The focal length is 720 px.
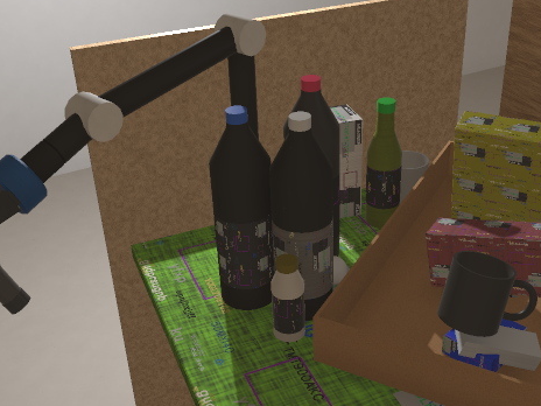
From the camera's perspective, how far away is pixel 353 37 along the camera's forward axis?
1632 millimetres

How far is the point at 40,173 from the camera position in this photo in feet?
2.91

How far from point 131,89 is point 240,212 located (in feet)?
0.74

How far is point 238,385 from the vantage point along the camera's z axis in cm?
96.5

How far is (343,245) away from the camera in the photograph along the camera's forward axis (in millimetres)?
1243

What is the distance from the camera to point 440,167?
137.0 centimetres

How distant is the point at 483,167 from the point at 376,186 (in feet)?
0.60

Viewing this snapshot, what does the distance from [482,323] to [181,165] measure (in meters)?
0.87

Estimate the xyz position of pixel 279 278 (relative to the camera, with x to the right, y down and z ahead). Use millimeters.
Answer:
(12, 103, 992)

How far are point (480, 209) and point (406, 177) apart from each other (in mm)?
149

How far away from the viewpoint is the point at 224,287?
3.616 ft

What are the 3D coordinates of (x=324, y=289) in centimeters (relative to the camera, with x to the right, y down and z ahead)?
(7.9, 12.7, 105.9)

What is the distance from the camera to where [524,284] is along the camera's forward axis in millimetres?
935

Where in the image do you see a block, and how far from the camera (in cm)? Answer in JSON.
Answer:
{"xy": [504, 345], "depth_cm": 94.8}

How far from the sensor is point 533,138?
43.46 inches

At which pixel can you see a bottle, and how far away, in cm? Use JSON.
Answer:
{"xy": [304, 210], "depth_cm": 97.8}
